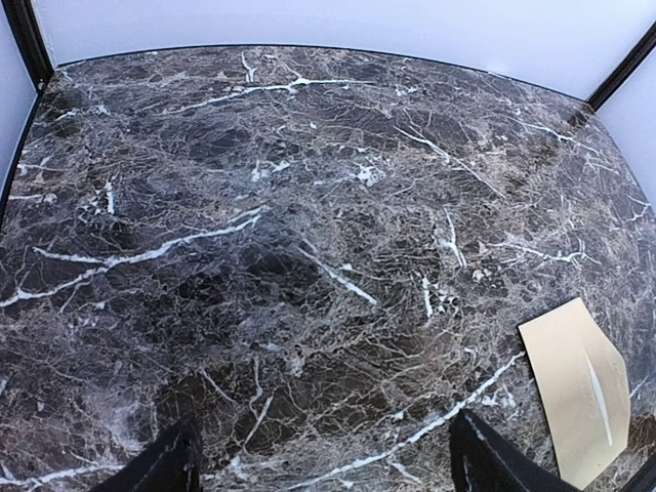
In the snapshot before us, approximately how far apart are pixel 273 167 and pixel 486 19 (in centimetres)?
47.2

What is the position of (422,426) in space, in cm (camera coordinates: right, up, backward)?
(8.9, -15.3, -26.6)

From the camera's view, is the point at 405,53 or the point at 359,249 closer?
the point at 359,249

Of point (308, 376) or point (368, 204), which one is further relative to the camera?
point (368, 204)

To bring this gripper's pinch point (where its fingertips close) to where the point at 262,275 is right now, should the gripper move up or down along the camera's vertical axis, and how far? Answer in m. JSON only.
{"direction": "up", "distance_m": 0.030}

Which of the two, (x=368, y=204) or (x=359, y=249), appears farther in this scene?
(x=368, y=204)

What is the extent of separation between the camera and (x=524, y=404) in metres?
0.290

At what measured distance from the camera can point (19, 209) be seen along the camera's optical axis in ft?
0.888

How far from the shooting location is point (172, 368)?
24.9 cm

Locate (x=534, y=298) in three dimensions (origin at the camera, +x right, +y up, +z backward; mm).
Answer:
(246, -59, -348)

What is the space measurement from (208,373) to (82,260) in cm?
15.4

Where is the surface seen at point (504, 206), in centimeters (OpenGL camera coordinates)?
(23.4, 5.2, -39.9)

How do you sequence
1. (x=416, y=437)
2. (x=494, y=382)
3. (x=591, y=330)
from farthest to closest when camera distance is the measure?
(x=591, y=330)
(x=494, y=382)
(x=416, y=437)

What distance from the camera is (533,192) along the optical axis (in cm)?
42.7

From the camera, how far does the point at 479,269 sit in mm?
348

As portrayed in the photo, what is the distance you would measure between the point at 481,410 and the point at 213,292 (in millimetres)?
265

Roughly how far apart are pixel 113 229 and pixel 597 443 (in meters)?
0.567

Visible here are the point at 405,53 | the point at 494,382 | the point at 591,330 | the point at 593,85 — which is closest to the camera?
the point at 494,382

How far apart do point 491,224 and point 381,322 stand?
0.191 metres

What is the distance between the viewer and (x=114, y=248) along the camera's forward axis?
27.9cm

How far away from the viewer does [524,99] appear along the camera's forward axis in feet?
1.784

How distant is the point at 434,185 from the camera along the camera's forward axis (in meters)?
0.386

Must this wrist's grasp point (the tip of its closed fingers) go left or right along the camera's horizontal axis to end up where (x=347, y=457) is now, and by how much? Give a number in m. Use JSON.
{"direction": "right", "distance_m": 0.020}

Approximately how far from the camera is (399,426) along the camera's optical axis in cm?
26.3

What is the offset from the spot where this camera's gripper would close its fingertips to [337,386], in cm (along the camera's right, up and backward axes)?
(1.3, -5.8, -17.7)

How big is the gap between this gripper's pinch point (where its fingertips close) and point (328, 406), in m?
0.183

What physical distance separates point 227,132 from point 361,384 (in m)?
0.286
